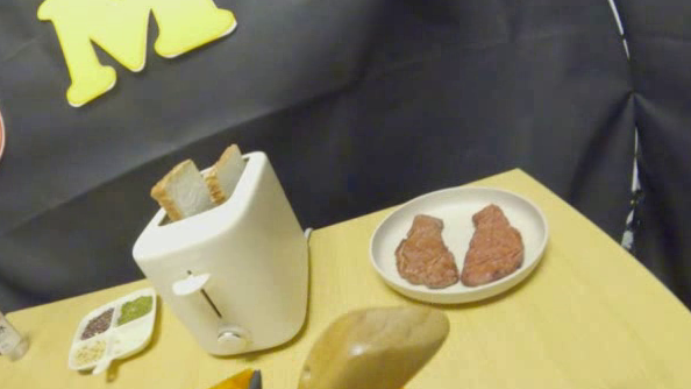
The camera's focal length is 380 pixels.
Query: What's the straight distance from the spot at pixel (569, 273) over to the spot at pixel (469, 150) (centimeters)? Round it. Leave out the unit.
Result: 37
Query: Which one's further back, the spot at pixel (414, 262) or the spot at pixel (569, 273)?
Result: spot at pixel (414, 262)
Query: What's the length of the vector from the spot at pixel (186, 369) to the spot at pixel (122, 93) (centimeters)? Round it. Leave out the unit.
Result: 54
